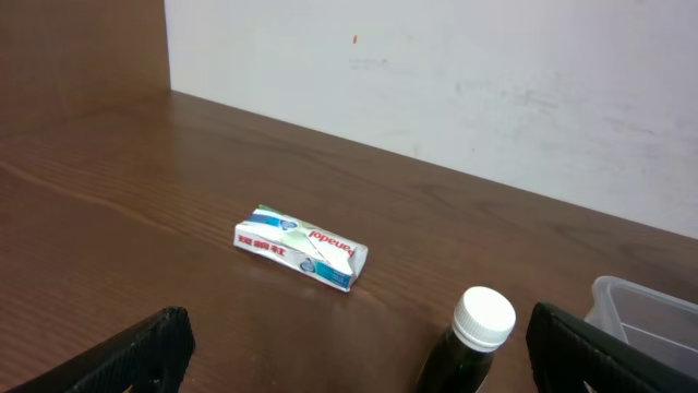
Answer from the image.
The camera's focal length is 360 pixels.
Of pixel (123, 26) and the packet, which lies nearer to the camera? Not visible? Then just say "can't see it".

The packet.

Find a white cap. Give the pixel, then the depth in mm. Not visible? Then just say "can't see it".

(471, 344), 184 millimetres

how far between pixel (360, 221) and pixel (520, 49)
Report lengths in mm. Roughly is fine.

331 millimetres.

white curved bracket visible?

No.

